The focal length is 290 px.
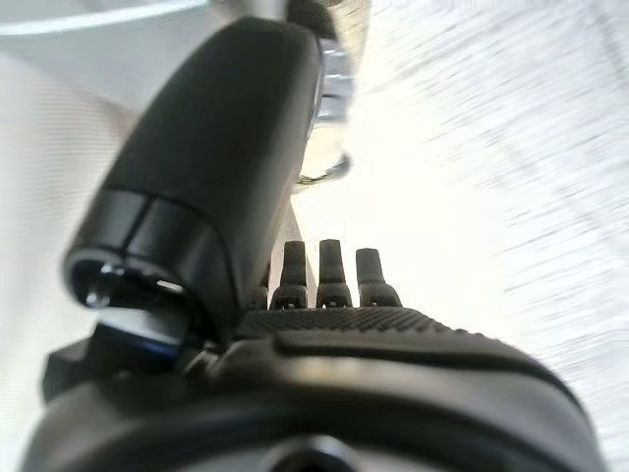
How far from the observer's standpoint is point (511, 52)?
470 millimetres

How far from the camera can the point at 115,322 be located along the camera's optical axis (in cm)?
5.5

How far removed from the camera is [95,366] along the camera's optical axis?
0.053 meters

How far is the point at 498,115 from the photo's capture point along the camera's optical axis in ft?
1.601

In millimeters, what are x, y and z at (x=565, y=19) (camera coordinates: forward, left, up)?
(446, -422, 330)

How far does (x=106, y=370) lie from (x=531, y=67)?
651mm

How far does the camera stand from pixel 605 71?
445mm

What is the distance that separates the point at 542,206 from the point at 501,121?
0.156 meters

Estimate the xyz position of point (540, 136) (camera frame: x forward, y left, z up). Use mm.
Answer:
(479, -402, 158)

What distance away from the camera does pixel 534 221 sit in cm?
49.9

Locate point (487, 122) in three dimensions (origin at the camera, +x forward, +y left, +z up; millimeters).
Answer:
(494, -327, 185)

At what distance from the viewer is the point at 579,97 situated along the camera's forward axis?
458 millimetres

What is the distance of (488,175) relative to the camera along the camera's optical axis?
0.505m

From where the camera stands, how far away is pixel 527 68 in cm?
46.8

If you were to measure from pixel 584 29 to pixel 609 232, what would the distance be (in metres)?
0.319

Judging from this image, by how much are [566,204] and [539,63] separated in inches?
8.96
